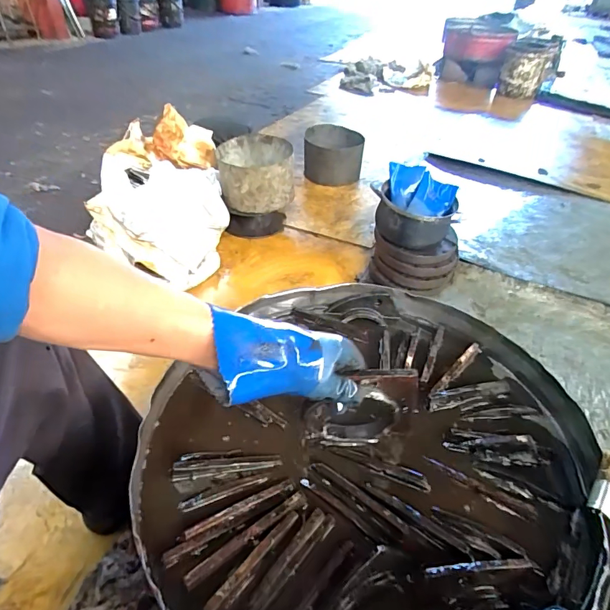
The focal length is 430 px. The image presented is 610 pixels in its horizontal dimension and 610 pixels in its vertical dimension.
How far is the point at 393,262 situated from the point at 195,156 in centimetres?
89.6

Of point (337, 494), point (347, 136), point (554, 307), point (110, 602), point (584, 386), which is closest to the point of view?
point (337, 494)

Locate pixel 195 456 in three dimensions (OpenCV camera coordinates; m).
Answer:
(-0.142, 0.196, 0.558)

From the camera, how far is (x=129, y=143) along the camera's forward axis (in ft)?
5.05

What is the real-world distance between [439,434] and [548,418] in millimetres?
164

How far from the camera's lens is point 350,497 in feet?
1.72

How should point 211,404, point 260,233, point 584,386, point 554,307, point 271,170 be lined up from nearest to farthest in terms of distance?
point 211,404 < point 584,386 < point 554,307 < point 271,170 < point 260,233

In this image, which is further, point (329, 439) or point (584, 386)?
point (584, 386)

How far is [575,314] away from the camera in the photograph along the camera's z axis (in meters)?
1.30

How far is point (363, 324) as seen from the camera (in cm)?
76.9

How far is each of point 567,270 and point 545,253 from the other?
13.1 cm

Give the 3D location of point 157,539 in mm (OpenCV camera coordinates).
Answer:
(-168, 268, 491)

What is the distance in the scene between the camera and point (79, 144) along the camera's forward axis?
2.28 m

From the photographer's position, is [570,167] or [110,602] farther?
[570,167]

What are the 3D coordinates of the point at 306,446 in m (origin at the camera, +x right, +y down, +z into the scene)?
(0.002, 0.193, 0.588)

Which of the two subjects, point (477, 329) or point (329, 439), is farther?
point (477, 329)

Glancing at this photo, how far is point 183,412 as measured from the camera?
2.048ft

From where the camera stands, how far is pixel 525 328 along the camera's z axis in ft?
4.16

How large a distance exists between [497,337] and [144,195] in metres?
1.26

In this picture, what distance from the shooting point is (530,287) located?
4.484ft

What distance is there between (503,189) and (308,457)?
185.0 centimetres

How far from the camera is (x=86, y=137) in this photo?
2.33 metres

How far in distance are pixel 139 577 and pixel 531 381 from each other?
0.72 m
